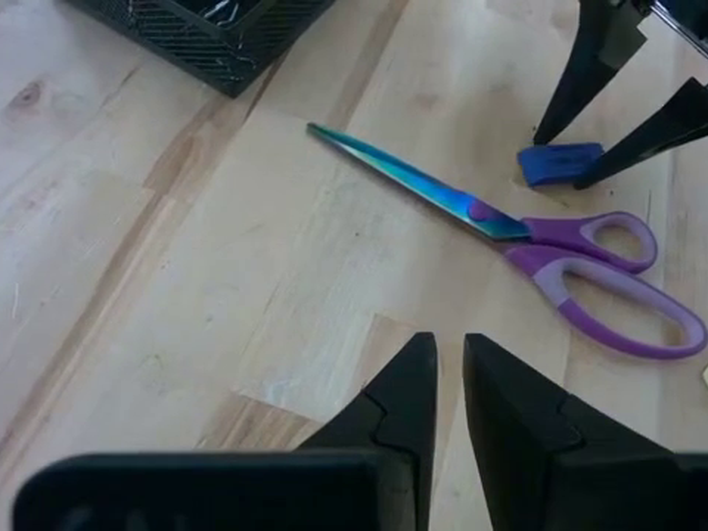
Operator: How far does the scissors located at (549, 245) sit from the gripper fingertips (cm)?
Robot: Estimated at 13.7 cm.
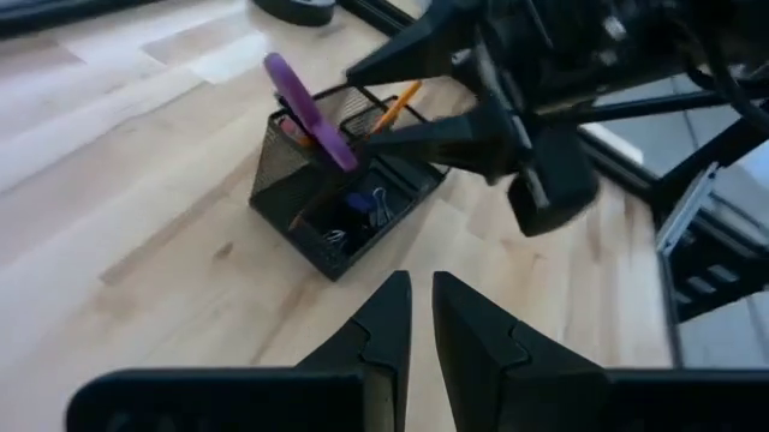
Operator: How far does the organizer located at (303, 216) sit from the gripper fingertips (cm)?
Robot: Estimated at 22.5 cm.
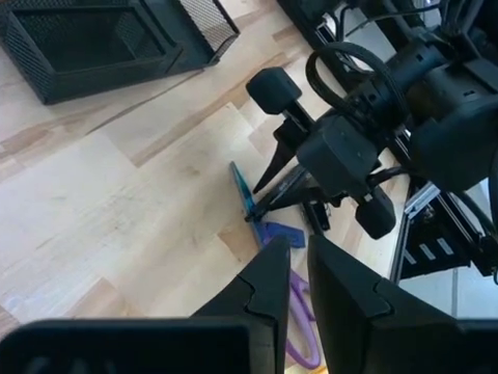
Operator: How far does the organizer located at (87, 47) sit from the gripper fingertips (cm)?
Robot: Estimated at 27.9 cm.
